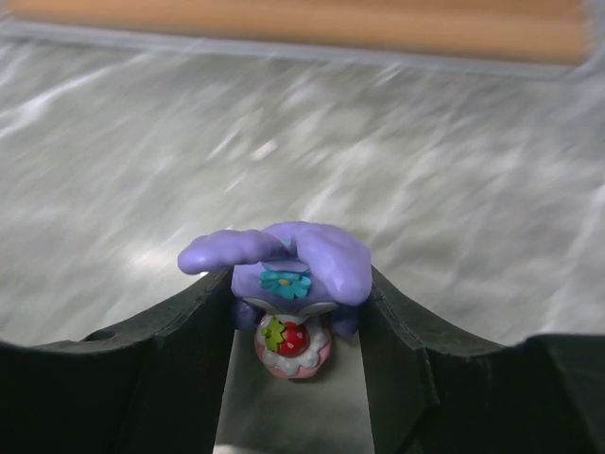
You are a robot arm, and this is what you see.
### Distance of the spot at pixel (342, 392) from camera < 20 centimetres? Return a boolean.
True

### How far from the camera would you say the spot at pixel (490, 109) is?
17.5 centimetres

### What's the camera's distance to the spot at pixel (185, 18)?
18.4 centimetres

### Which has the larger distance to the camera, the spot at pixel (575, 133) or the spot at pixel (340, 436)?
The spot at pixel (575, 133)

